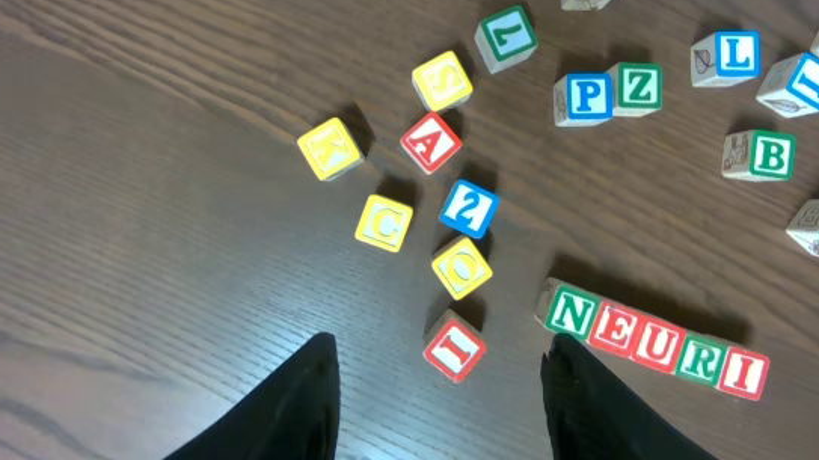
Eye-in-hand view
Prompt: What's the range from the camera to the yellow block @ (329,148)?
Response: About 12.1 in

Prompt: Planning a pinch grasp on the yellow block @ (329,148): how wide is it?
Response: About 1.2 in

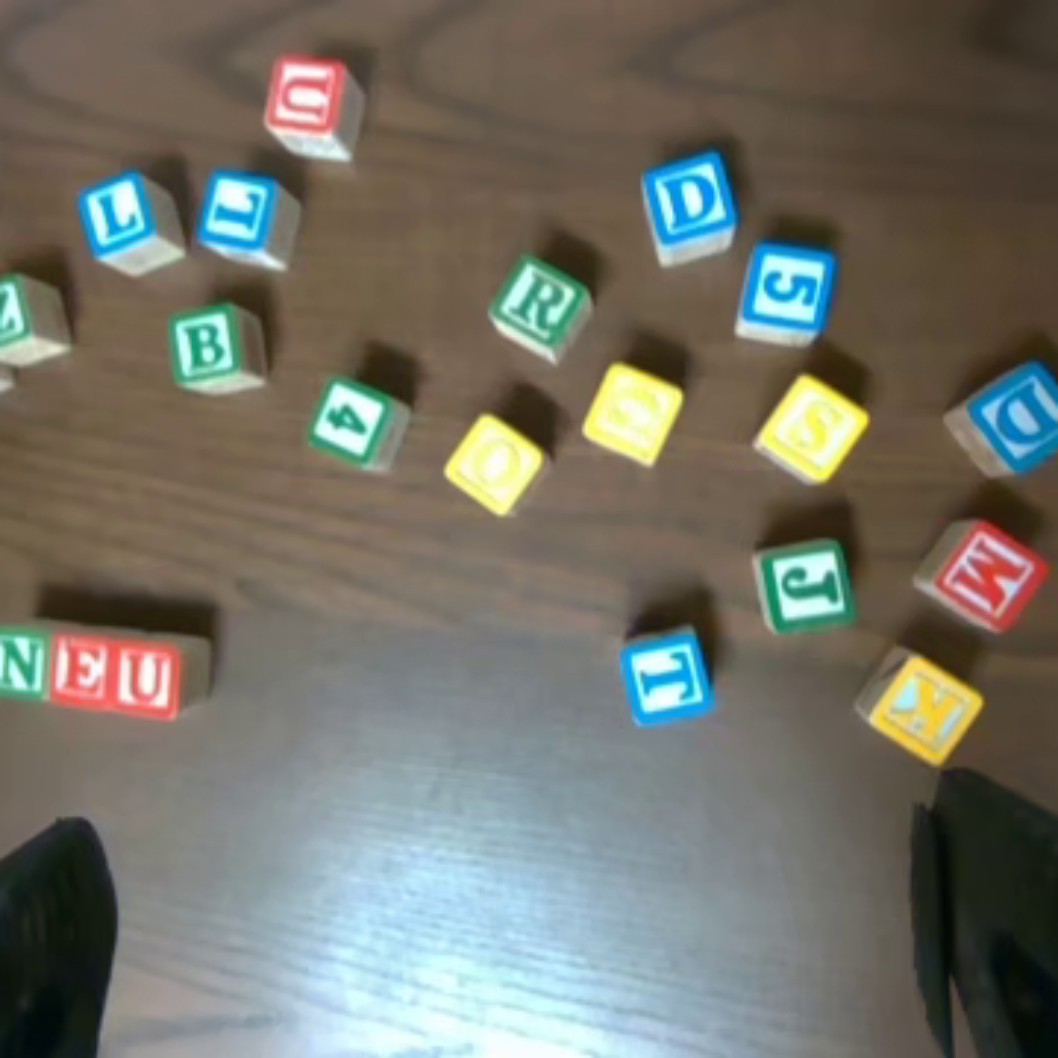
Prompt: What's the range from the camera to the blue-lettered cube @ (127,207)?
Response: About 15.9 in

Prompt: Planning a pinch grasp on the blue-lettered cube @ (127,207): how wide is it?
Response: About 1.5 in

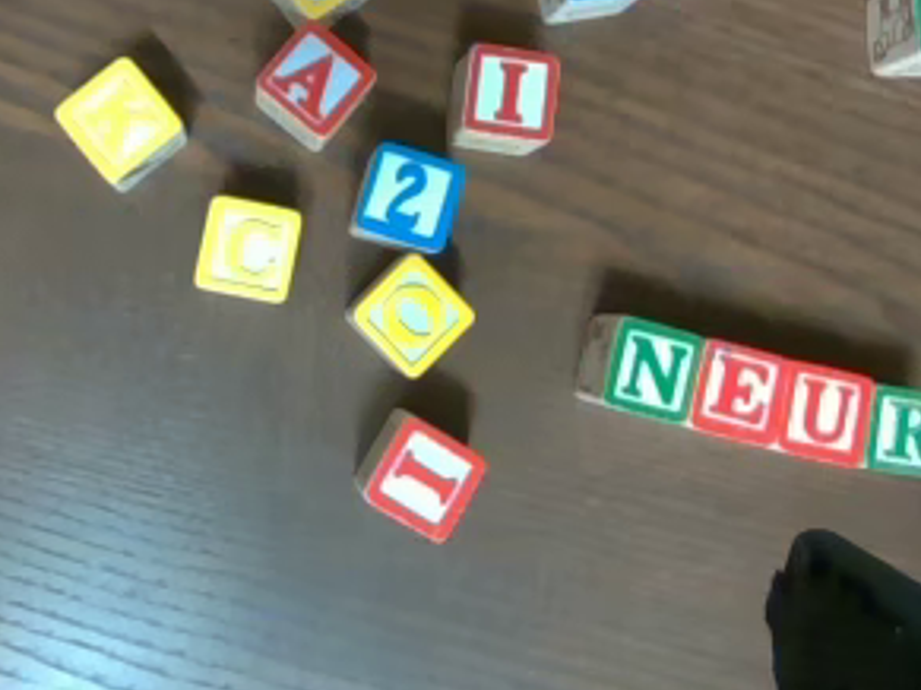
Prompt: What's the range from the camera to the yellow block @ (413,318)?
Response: About 13.0 in

